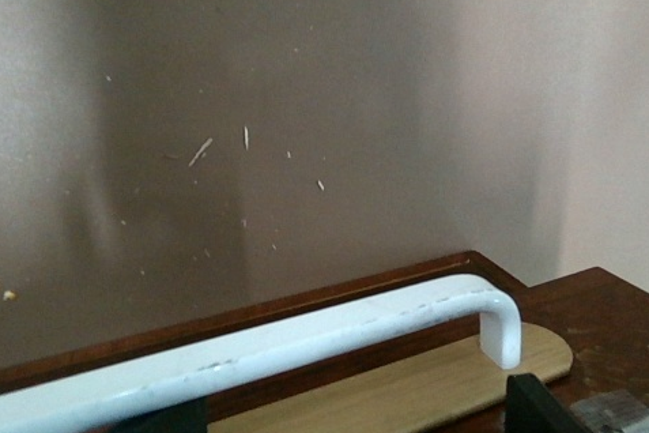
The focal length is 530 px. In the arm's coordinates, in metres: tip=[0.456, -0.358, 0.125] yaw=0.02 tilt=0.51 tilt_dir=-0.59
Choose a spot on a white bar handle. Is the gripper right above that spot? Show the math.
White bar handle: pixel (289, 345)
Spot straight below the gripper: (354, 386)
Offset right in the image ≈ -0.023 m
Offset up in the image ≈ 0.036 m
Image right, in the arm's axes = (cos(yaw), sin(yaw)) = (cos(0.02), sin(0.02)) = (1.000, 0.020)
Image up, in the arm's axes = (-sin(yaw), cos(yaw)) = (-0.020, 1.000)
Move = offset right × image right + offset up × image up = -0.023 × (1.000, 0.020) + 0.036 × (-0.020, 1.000) = (-0.024, 0.036) m
New position = tip + move = (0.456, -0.358) + (-0.024, 0.036) = (0.432, -0.322) m
Distance to move = √((-0.024)² + 0.036²) = 0.043 m
Lined up (within 0.02 m)? 0.043 ≥ 0.02, so no
